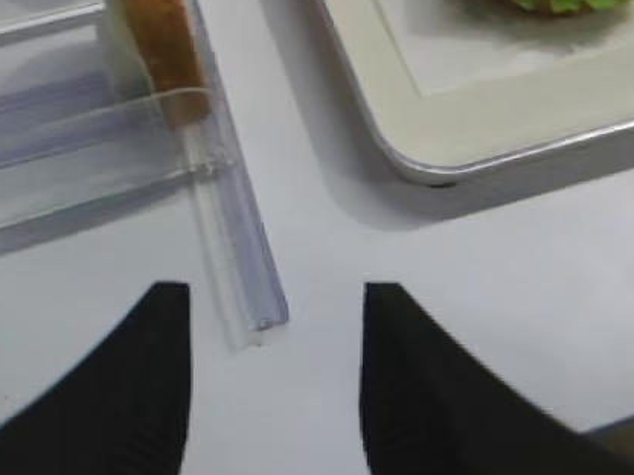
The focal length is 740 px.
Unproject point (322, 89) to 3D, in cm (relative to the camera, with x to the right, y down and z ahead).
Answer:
(0.3, -6.9, 34.2)

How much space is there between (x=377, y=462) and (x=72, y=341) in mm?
210

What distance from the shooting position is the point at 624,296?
0.984 ft

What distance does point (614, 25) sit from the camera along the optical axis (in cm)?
35.3

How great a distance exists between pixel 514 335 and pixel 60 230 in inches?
7.37

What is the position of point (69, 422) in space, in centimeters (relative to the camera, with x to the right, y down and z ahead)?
(-2.5, 1.9, 7.7)

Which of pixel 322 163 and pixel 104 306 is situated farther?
pixel 322 163

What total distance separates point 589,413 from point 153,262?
0.173 metres

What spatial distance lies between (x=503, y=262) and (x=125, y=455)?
24.8 centimetres

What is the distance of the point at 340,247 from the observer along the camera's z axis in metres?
0.308

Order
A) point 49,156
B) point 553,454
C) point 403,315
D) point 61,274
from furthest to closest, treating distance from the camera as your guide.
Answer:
point 49,156, point 61,274, point 403,315, point 553,454

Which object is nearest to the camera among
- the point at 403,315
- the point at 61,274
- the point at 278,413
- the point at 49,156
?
the point at 403,315

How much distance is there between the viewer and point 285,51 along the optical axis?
35.2 centimetres

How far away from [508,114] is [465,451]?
27.8 centimetres

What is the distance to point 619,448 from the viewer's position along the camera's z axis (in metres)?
0.281

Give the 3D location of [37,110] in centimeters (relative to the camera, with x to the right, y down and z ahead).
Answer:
(-13.0, -5.9, 33.6)

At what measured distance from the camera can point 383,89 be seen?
1.108 ft

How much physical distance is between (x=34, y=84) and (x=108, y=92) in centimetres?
3.7

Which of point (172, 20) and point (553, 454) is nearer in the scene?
point (553, 454)

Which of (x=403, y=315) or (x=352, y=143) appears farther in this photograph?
(x=352, y=143)

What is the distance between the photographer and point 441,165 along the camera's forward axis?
0.321 meters

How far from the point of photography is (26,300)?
29.8 cm

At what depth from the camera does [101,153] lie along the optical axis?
32.7 centimetres
